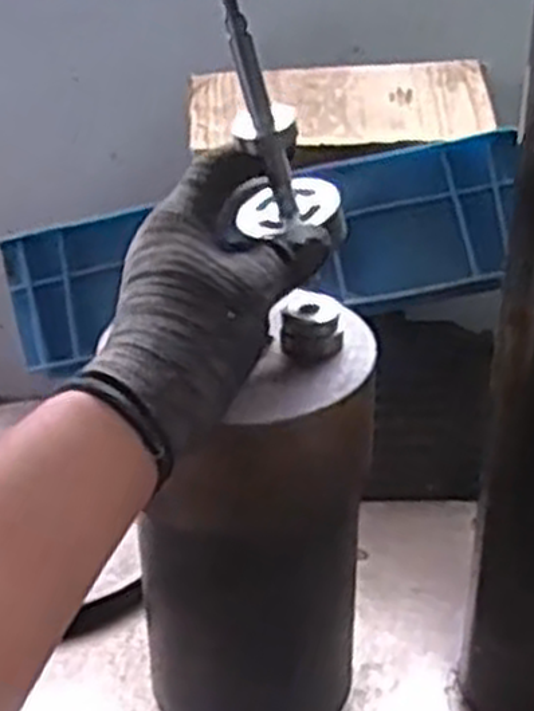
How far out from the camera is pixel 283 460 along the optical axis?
54.1cm

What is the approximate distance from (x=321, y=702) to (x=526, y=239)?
330 mm

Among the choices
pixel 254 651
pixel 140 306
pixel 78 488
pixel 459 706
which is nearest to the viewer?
pixel 78 488

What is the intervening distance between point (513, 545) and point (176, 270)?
27.2cm

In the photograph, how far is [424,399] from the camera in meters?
0.98

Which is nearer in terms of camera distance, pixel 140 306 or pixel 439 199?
pixel 140 306

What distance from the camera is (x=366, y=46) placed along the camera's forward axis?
1.08m

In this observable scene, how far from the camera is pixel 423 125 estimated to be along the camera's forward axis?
88.4 cm

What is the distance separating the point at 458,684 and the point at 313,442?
0.26m

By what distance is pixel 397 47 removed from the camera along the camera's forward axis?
1089mm

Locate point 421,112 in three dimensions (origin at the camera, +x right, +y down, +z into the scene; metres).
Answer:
(0.130, -0.204, 0.891)

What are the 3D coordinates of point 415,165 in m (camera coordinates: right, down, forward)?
(0.117, -0.150, 0.839)

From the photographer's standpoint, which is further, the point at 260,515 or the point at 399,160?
the point at 399,160

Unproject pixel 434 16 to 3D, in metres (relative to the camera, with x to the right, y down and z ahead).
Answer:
(0.169, -0.342, 1.073)

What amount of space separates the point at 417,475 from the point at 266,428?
49.2 cm

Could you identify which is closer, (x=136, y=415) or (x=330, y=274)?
(x=136, y=415)

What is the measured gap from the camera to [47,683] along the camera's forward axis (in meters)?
0.71

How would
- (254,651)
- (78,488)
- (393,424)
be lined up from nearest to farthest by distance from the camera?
1. (78,488)
2. (254,651)
3. (393,424)

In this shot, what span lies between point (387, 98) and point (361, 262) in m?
0.15

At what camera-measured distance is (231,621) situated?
617mm

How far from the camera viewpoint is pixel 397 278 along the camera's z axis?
868 millimetres

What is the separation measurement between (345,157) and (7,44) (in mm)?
473

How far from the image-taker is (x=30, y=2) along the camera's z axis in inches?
43.44
